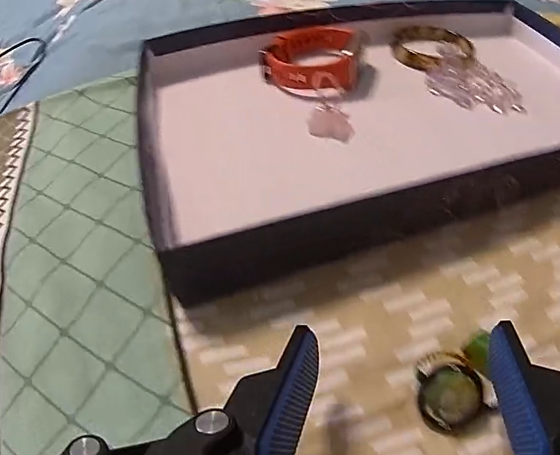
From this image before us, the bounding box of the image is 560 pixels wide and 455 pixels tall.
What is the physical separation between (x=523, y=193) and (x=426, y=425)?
4.73 inches

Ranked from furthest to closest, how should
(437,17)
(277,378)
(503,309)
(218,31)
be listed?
(437,17)
(218,31)
(503,309)
(277,378)

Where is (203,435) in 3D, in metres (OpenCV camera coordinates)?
(-0.016, 0.038, 0.078)

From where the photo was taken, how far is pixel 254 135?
23.9 centimetres

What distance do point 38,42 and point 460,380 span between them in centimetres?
77.8

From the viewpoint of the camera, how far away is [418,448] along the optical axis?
4.87 inches

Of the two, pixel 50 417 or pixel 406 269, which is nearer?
pixel 50 417

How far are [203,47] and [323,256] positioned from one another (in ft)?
0.602

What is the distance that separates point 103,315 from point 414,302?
123mm

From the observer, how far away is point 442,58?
266 millimetres

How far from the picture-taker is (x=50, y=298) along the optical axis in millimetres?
176

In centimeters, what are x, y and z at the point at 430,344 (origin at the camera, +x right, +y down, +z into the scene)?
(5.2, 4.2, 14.9)

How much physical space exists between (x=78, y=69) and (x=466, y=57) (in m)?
0.397

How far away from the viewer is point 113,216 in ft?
0.675

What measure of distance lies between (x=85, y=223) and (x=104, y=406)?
0.093 metres

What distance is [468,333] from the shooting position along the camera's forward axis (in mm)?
150

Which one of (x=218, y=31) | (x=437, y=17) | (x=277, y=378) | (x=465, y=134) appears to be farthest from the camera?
(x=437, y=17)

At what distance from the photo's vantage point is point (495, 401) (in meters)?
0.129

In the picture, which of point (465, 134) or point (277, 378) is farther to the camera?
point (465, 134)

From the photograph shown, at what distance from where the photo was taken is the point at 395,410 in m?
0.133

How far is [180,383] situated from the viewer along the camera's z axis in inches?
5.82

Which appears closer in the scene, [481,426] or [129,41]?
[481,426]

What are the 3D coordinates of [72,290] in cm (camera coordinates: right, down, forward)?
(-9.1, 2.6, 17.8)
